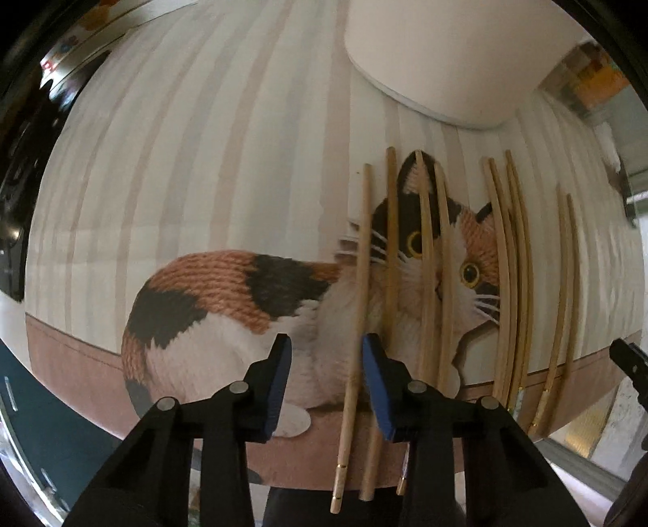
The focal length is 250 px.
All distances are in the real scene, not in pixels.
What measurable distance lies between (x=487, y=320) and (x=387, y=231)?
75 mm

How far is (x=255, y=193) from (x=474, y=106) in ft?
0.538

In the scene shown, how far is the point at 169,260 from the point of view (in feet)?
0.378

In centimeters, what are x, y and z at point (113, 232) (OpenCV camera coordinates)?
(-13.3, -2.8, 11.3)

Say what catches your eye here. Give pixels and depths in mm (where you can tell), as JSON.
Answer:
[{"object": "cream container", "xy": [438, 61]}, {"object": "striped placemat", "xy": [170, 170], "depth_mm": 117}]

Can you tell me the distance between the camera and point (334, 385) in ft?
0.364

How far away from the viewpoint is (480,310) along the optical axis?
0.115 meters

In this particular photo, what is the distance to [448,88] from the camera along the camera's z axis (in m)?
0.120

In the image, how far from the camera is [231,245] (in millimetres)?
116

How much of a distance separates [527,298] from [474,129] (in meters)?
0.117

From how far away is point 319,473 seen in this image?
0.106 metres

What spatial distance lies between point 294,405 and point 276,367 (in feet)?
0.132

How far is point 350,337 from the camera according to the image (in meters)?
0.112

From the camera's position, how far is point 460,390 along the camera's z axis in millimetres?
112

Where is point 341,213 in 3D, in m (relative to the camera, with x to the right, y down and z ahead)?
(0.009, -0.031, 0.118)
